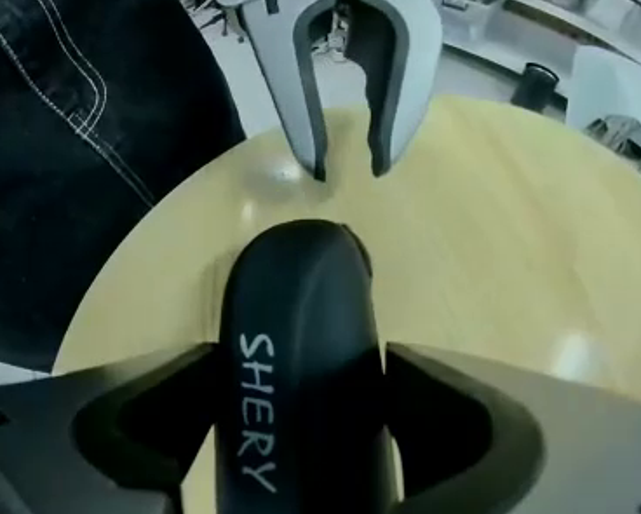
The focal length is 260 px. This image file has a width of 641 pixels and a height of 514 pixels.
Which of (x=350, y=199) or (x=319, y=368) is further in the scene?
(x=350, y=199)

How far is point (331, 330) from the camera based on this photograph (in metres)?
0.108

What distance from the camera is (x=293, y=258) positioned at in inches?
4.62

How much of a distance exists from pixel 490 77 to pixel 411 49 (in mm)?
2001

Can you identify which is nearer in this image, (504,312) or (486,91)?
(504,312)

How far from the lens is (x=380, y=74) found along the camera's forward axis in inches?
4.68

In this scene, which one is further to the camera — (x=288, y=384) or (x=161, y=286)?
(x=161, y=286)

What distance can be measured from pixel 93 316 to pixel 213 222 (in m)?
0.114

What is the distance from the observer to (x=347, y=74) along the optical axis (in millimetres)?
1509

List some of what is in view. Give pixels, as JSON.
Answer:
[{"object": "black glasses case", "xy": [295, 297]}]

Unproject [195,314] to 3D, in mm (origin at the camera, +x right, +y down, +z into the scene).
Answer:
(-75, 37, 151)

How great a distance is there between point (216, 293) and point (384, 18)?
0.590ft

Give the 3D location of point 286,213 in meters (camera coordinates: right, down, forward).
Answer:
(-0.023, -0.030, 0.178)

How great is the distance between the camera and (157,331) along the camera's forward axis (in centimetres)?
14.7

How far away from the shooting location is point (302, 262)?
116 mm

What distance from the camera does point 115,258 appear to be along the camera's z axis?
171mm

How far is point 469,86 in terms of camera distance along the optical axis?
1.346 metres

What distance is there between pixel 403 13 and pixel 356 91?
1.637 meters
